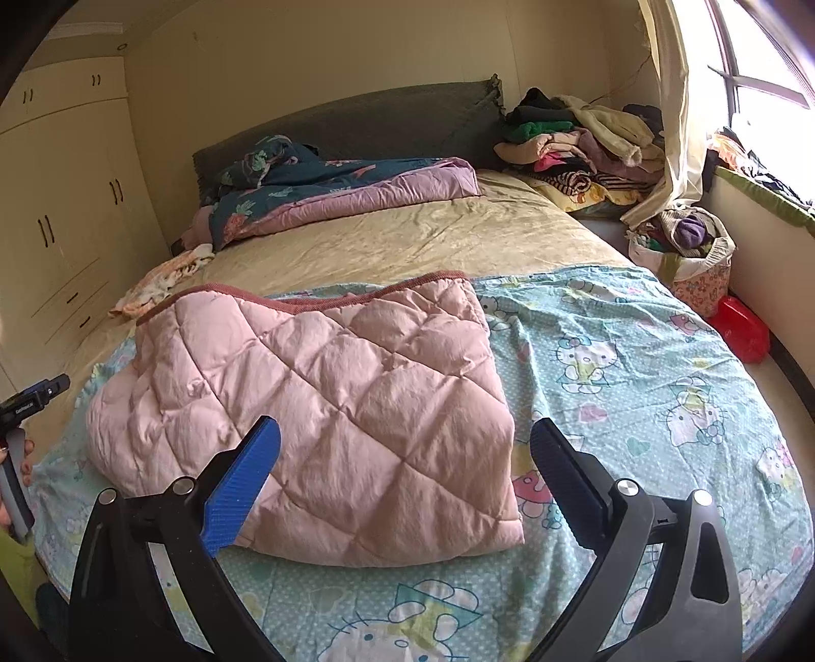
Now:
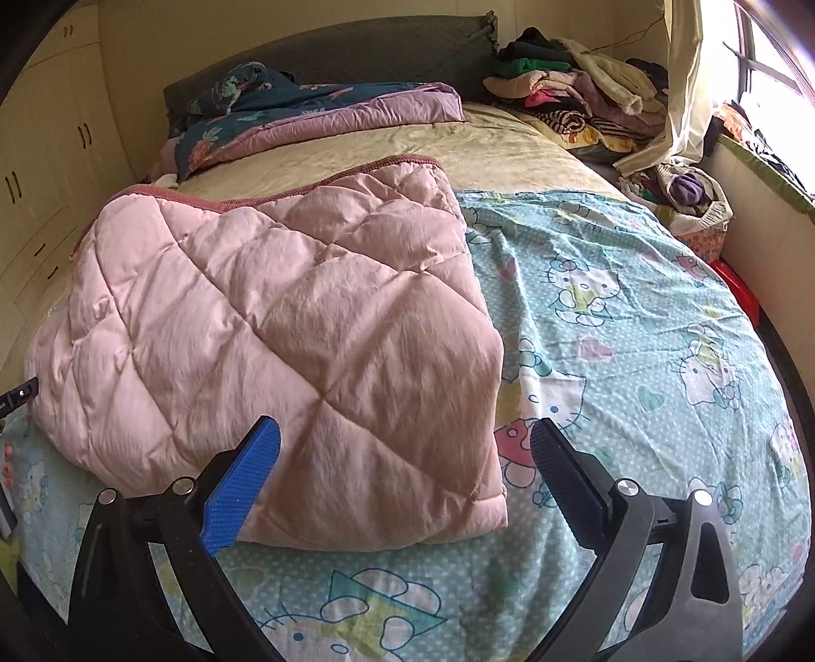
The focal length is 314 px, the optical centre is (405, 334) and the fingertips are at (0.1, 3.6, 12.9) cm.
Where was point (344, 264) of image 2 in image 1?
[409, 372]
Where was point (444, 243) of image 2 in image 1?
[475, 352]
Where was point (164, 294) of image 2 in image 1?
[260, 384]
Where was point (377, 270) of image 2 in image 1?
[432, 376]
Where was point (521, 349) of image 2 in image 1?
[533, 418]
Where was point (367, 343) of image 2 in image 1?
[431, 427]
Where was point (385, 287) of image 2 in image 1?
[439, 390]
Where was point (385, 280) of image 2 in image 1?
[438, 384]
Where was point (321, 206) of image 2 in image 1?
[381, 320]
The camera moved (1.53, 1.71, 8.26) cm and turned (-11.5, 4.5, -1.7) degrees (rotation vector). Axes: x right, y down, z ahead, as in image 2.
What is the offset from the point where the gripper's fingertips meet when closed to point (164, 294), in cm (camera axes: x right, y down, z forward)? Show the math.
In image 1: (260, 384)
Lens distortion: too large to triangulate
Depth by eye ≈ 16.5 cm
Right of the camera ≈ -16.4 cm
Down from the camera ≈ -2.7 cm
From the fingertips = (right, down, depth) - fingertips = (-16.4, -2.7, 16.5) - (0.1, 3.6, 12.9) = (-16.5, -6.3, 3.6) cm
Would closing now pinch that exact spot? no
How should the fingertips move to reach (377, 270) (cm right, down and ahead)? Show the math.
In image 1: (432, 376)
Lens distortion: small
With the camera's turn undone = (432, 376) rotated by (11.5, -4.5, 1.7) degrees = (407, 313)
Disparity in y = 313 - 270 = 43 px
Pixels from centre = 313 - 334 = -21 px
Depth = (focal length * move down - pixels from centre * move ahead) / disparity = (314 * 1.71 - (-21) * 8.26) / 43 = (536.94 - (-173.46)) / 43 = 710.4 / 43 = 16.5 cm
Right of the camera = (x - centre x) * depth / focal length = (377 - 405) * 16.5 / 314 = -1.5 cm
Down from the camera = (y - centre y) * depth / focal length = (270 - 334) * 16.5 / 314 = -3.4 cm
From the fingertips = (right, down, depth) - fingertips = (-1.5, -3.4, 16.5) - (0.1, 3.6, 12.9) = (-1.6, -7.0, 3.6) cm
Would closing now pinch that exact spot? no
